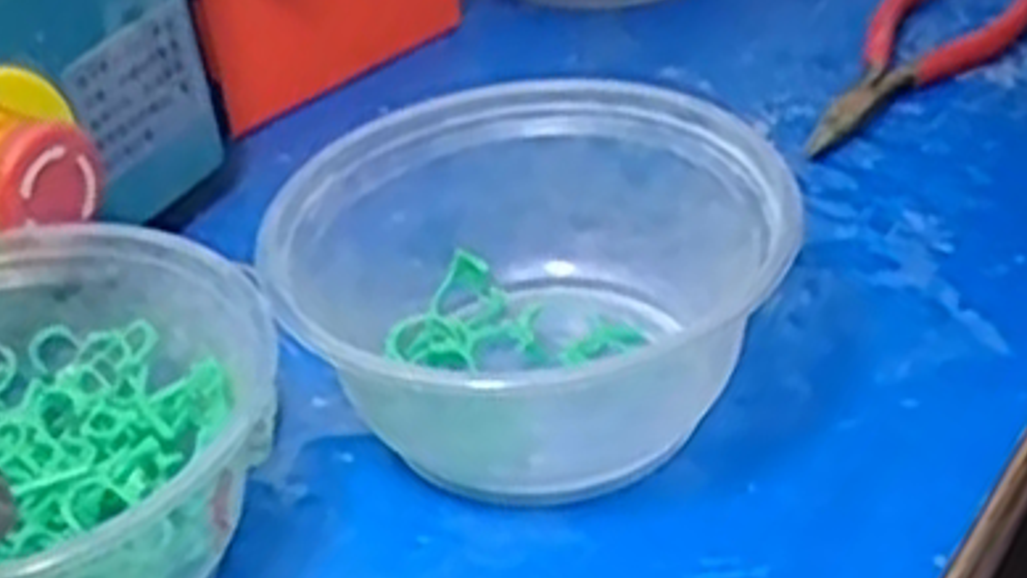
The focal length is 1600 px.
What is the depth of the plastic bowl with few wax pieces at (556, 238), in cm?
43.0
